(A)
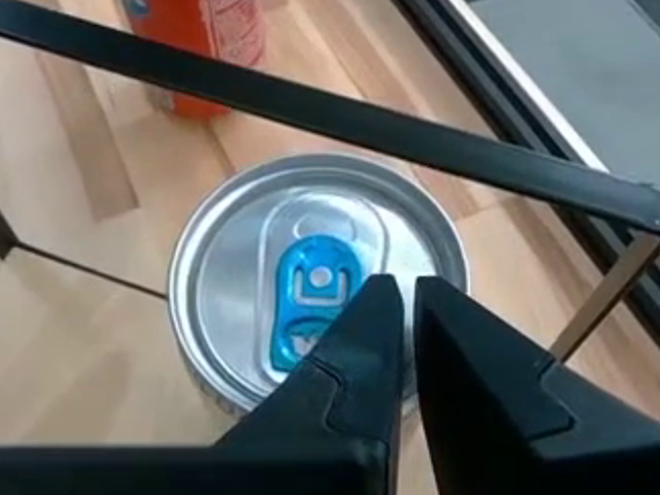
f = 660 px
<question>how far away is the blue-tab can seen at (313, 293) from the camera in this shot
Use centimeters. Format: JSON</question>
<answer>{"answer_cm": 11.4}</answer>
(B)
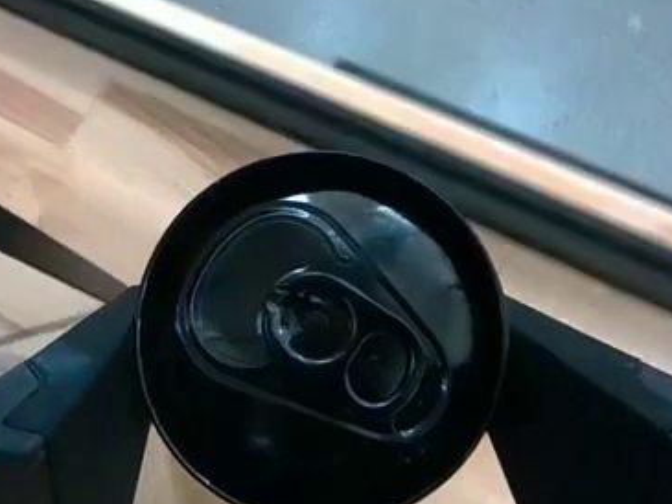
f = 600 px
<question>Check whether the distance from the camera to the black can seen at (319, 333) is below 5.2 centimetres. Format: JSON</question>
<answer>{"answer": false}</answer>
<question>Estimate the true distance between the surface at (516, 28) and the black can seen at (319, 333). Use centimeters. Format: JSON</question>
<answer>{"answer_cm": 123.7}</answer>
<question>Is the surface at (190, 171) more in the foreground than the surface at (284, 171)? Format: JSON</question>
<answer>{"answer": false}</answer>
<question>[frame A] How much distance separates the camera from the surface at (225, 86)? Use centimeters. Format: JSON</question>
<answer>{"answer_cm": 13.7}</answer>
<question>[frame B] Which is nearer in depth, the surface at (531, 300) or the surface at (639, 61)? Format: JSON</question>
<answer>{"answer": "surface at (531, 300)"}</answer>
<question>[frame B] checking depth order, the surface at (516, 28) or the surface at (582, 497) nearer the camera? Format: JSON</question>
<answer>{"answer": "surface at (582, 497)"}</answer>
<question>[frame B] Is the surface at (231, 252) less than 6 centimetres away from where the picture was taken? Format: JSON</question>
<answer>{"answer": false}</answer>
